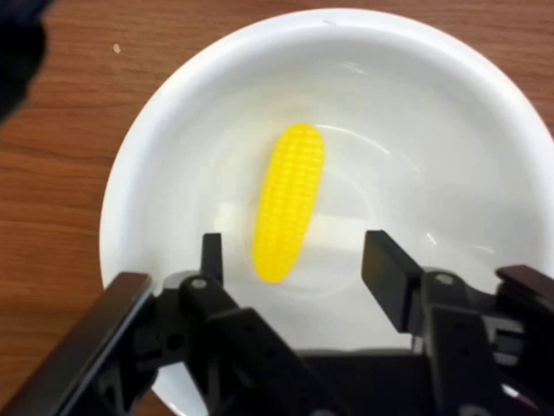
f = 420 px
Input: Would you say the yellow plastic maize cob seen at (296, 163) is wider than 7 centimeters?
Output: no
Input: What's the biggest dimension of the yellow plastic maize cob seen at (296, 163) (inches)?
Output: 4 inches
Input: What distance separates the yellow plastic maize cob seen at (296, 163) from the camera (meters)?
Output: 0.24 meters
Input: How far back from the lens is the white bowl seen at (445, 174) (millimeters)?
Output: 228 millimeters
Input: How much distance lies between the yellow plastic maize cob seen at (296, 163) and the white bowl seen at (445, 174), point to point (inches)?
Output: 3 inches
